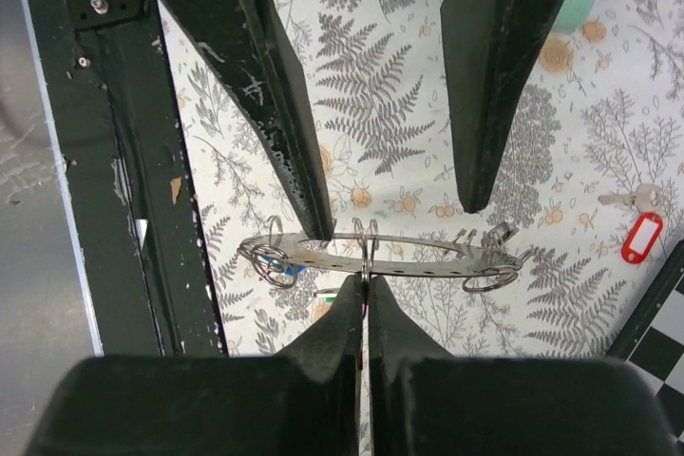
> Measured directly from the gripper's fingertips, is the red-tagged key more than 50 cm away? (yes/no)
no
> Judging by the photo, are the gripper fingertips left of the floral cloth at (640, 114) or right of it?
left
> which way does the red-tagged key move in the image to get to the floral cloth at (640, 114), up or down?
up
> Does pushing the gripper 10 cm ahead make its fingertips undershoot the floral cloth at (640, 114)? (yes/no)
yes
